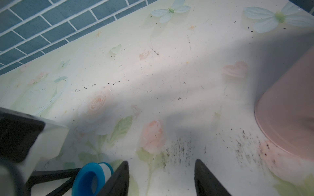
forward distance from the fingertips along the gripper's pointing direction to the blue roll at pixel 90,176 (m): 0.04
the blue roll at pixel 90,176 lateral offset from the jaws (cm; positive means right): -11
